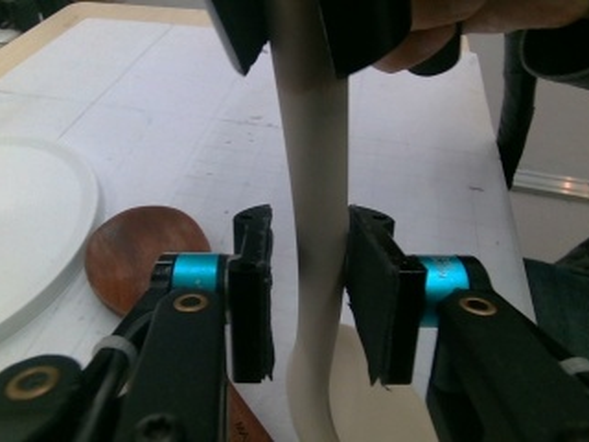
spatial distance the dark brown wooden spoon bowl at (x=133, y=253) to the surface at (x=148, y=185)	7.5 cm
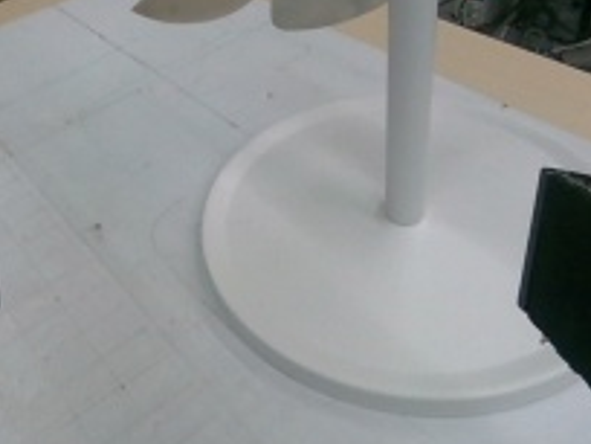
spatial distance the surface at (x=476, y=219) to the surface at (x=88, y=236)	20.6 cm
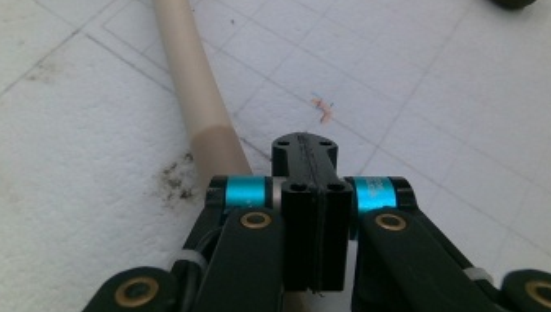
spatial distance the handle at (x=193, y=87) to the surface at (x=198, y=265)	8.0 cm
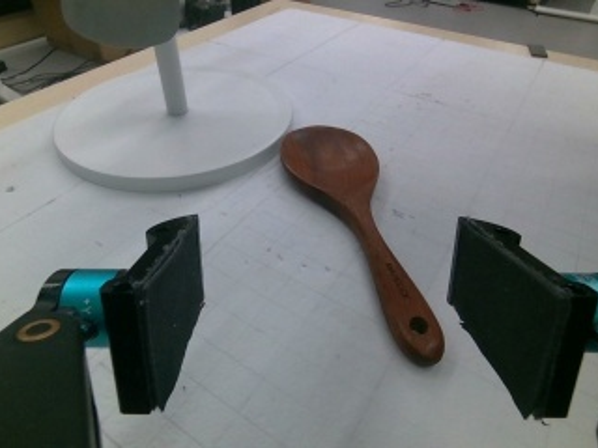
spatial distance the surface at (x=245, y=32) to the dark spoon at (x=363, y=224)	41.7 cm
